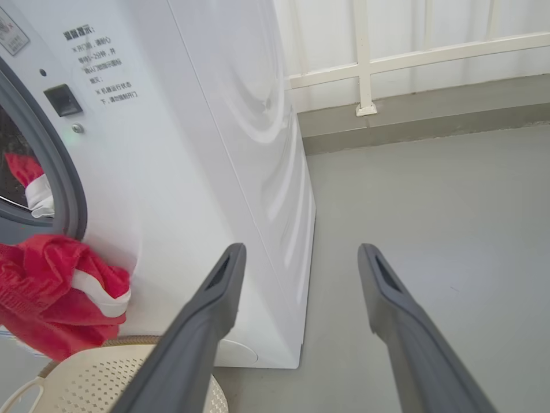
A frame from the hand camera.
- How far away from the viewer does the white railing @ (442, 50) sit?
- 964 mm.
- The point at (102, 91): more than 140 mm from the lens or not? Answer yes or no.
- Yes.
- Camera distance of the point at (539, 244)?
- 528 mm.
